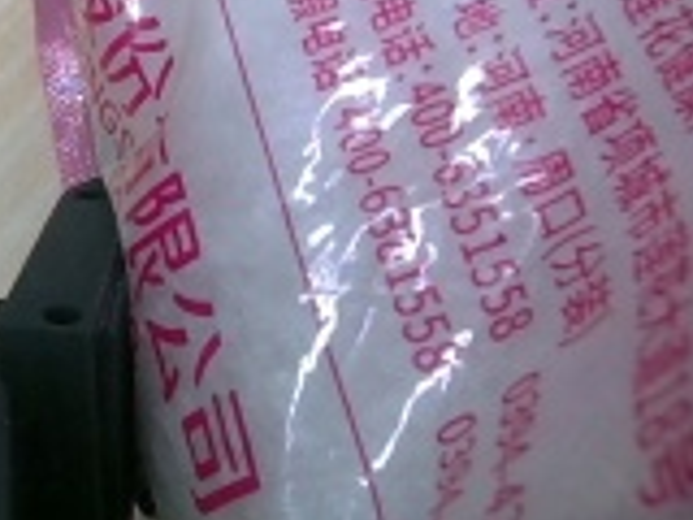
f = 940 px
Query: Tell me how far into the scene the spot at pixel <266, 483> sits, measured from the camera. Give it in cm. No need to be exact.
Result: 7 cm
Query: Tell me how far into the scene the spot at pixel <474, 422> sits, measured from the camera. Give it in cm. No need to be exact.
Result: 7 cm
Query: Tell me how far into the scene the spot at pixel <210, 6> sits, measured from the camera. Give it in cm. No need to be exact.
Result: 8 cm
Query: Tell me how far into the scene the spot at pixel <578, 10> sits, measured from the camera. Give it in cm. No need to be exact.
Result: 8 cm
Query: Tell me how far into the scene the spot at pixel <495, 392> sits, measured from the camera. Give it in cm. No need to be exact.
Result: 7 cm
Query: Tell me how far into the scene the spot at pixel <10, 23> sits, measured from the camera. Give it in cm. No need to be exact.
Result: 14 cm
